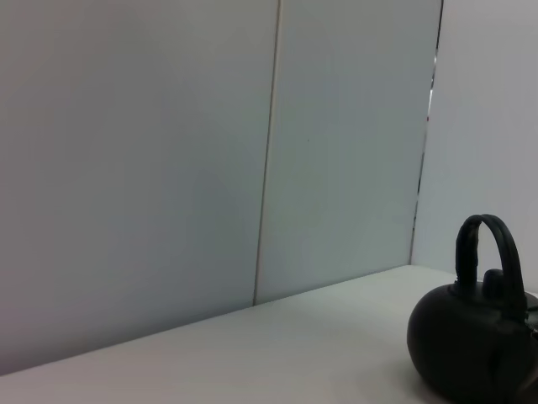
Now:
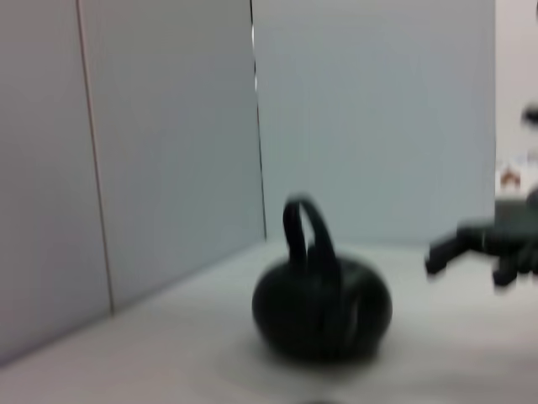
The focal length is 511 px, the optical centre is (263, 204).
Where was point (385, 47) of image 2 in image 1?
out of view
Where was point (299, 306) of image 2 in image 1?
[469, 341]
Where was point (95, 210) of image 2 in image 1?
[256, 201]
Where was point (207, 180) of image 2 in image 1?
[363, 190]
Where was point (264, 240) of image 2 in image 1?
[408, 264]
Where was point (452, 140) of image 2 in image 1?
out of view
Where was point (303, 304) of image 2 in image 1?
[475, 339]
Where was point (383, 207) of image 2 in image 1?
out of view
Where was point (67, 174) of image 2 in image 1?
[239, 162]
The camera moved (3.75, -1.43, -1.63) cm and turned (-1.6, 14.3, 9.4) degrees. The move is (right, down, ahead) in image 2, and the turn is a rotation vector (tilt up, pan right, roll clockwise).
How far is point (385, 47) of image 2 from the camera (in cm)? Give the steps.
In image 1: out of view, so can't triangulate
Depth by eye ≈ 81.9 cm
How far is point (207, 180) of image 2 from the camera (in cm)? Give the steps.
In image 1: (363, 190)
Lens distortion: small
With the camera's turn undone = (363, 190) rotated by (1.6, -14.3, -9.4) degrees = (230, 171)
Disparity in x = 230 - 207 = 23 px
Pixels from centre = 230 - 263 = -33 px
Depth = (focal length * move right - pixels from centre * move ahead) / disparity = (511 * 3.75 - (-33) * (-1.63)) / 23 = (1916.25 - 53.79) / 23 = 1862.46 / 23 = 81.0 cm
